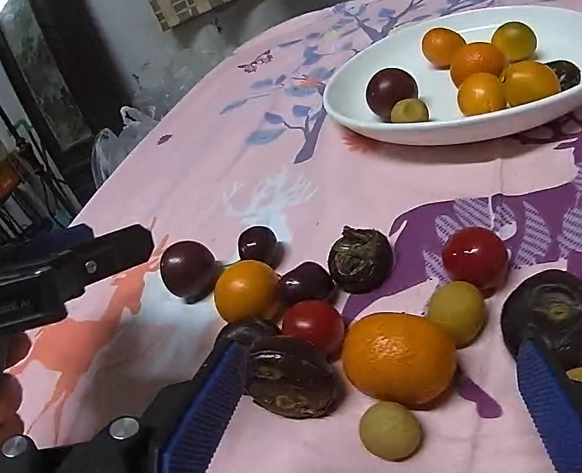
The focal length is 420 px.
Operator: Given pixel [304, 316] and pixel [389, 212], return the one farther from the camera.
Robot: pixel [389, 212]
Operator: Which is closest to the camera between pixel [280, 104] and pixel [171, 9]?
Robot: pixel [280, 104]
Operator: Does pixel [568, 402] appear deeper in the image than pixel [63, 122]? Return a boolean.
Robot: false
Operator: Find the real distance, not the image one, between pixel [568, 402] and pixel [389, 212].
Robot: around 18.7 cm
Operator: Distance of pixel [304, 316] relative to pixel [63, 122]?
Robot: around 182.4 cm
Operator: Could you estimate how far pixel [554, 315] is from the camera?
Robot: around 13.5 cm
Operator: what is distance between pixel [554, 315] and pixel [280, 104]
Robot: around 39.6 cm
